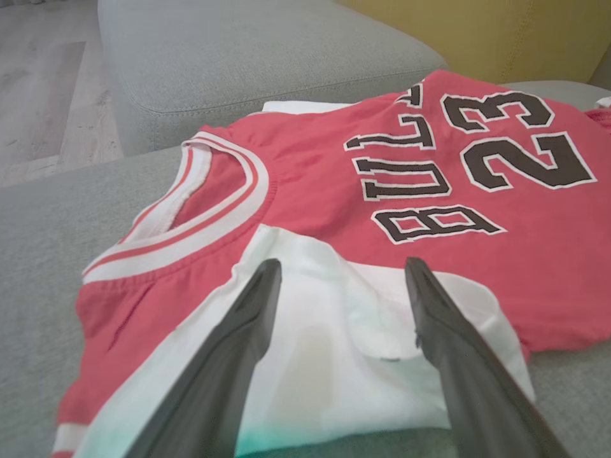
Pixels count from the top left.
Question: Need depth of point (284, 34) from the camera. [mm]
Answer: 520

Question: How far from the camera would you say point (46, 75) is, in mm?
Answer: 1414

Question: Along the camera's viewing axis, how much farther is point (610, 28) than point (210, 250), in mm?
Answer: 352

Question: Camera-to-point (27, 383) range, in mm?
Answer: 123

